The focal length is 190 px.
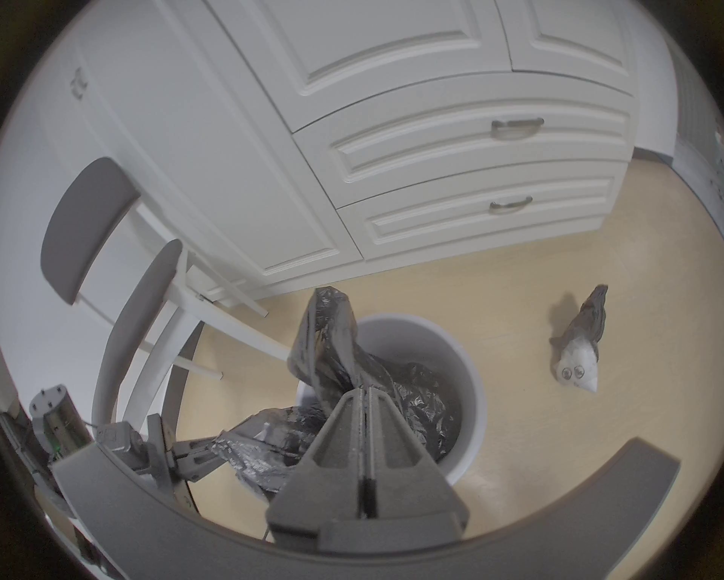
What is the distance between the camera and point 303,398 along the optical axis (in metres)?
0.233

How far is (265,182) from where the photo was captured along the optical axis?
1.184 ft

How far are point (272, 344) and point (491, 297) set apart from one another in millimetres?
517

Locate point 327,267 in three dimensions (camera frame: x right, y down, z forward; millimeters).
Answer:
(-104, -70, 594)

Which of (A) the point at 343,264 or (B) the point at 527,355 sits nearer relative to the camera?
(B) the point at 527,355

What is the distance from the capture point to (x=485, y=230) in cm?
43.9

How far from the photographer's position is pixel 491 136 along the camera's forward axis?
0.255m

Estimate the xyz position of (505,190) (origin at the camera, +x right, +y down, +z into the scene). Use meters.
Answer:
(0.318, -0.221, 0.343)

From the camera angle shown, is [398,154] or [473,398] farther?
[398,154]

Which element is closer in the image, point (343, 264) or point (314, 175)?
point (314, 175)

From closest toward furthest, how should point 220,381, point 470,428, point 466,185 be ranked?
1. point 470,428
2. point 466,185
3. point 220,381

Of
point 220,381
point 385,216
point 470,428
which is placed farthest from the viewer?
point 220,381

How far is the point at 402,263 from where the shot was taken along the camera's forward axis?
1.909 ft

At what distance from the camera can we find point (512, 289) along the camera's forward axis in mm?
422

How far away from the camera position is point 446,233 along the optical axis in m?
0.459

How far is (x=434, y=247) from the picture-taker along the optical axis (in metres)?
0.515

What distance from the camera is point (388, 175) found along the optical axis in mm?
349

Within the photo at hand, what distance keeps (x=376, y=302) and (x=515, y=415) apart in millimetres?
443

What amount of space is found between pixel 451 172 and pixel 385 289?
0.355 metres

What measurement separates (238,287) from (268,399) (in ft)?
1.445

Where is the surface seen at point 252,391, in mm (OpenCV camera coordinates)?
(-368, 338, 560)

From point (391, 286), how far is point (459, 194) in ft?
1.014

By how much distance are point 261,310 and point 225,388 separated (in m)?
0.342
